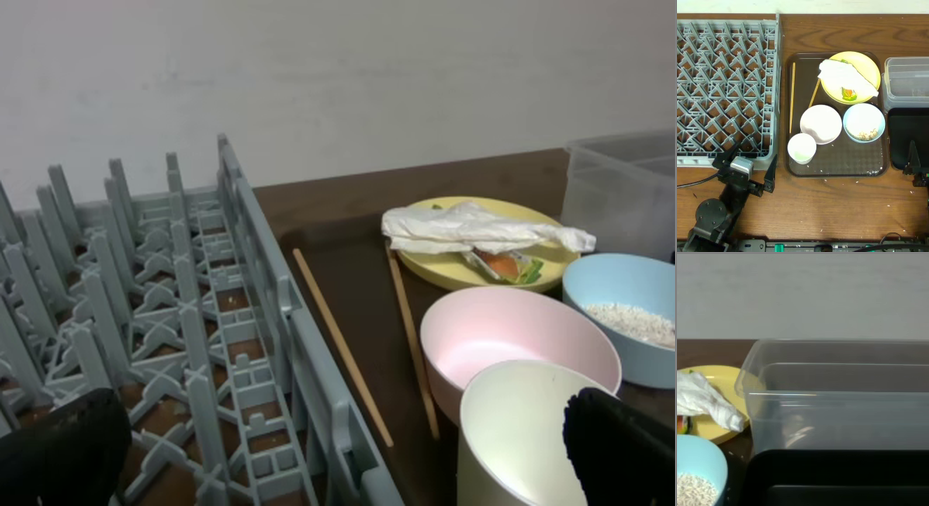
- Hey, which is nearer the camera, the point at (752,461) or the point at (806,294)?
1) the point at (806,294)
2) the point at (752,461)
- 2
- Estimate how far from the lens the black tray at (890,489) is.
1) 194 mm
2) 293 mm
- 2
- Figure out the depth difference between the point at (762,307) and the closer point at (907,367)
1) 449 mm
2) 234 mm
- 2
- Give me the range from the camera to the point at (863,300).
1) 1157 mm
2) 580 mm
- 2
